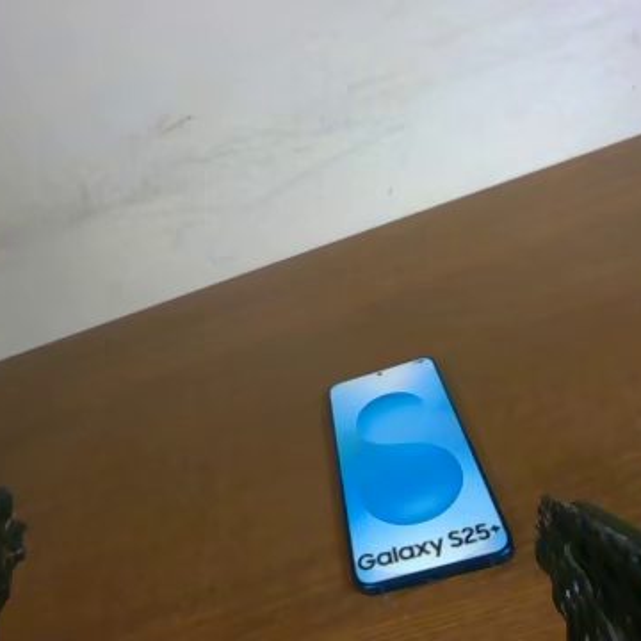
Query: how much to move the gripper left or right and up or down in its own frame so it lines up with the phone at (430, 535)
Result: It's 0.07 m right and 0.14 m down.
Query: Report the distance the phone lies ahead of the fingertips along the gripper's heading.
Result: Approx. 0.14 m.
